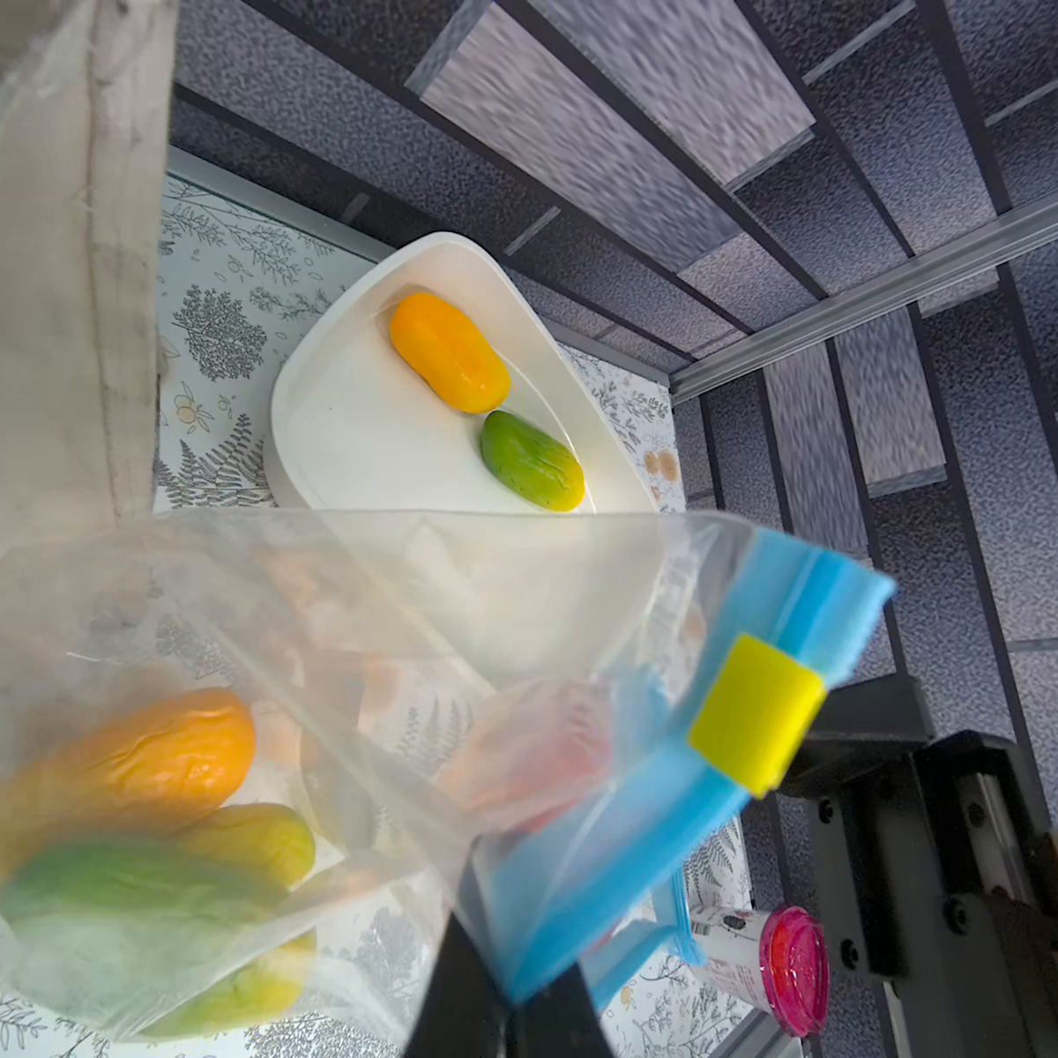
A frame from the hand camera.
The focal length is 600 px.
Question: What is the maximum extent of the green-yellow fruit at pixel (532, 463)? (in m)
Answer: 0.120 m

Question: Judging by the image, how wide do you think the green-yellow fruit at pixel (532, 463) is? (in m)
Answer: 0.059 m

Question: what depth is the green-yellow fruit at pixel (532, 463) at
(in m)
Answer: 0.527 m

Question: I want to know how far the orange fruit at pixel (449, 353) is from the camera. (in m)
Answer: 0.480 m

